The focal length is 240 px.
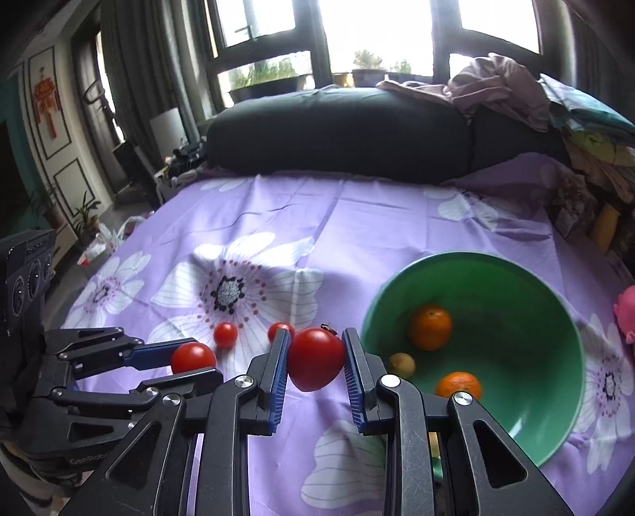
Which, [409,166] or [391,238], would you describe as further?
[409,166]

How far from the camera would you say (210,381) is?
0.416 ft

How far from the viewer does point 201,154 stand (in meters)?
0.694

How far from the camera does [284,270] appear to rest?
290mm

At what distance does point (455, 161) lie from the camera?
1.473 ft

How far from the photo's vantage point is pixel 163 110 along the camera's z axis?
93.9 centimetres

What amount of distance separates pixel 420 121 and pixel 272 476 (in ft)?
2.100

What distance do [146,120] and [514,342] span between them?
5.908ft

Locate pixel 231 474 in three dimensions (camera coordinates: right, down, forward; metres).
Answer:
(-0.020, 0.047, 0.040)

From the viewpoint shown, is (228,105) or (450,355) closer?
(450,355)

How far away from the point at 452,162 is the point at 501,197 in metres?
0.137

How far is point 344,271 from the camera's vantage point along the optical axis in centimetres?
27.4

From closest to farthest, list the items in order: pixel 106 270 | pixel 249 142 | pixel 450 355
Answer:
pixel 450 355 → pixel 106 270 → pixel 249 142

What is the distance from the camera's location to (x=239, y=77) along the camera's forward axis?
41.65 inches

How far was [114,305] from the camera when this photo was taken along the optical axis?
31.3 centimetres

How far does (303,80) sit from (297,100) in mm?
704

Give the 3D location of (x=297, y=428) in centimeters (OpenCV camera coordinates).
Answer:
(-1.6, 13.2, 17.8)

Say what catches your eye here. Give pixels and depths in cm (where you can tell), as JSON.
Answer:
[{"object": "bowl", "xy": [496, 262], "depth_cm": 19.5}, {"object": "stem", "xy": [328, 328]}, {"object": "yellowish-green fruit", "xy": [402, 365], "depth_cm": 18.6}]
